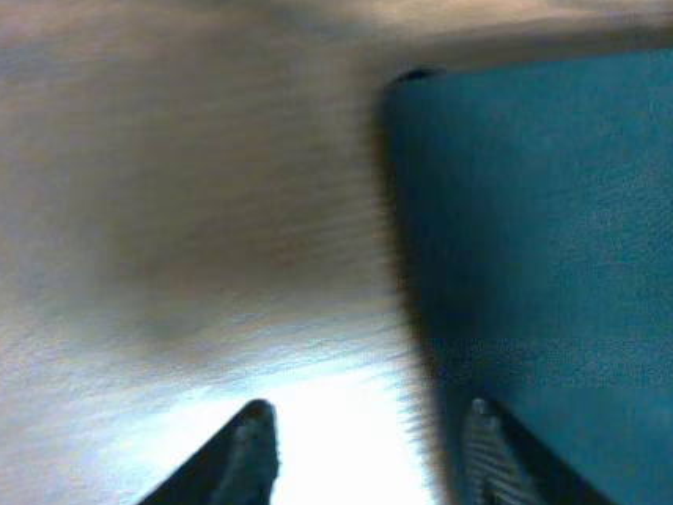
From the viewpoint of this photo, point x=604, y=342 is 6.4 inches away.
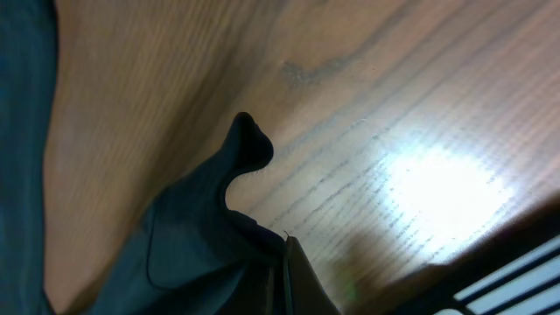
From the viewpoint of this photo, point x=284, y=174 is 8.9 inches away.
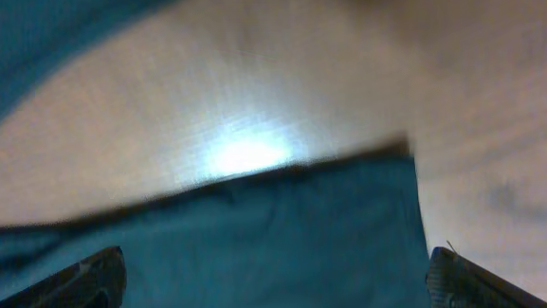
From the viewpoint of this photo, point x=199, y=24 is 6.2 inches away.
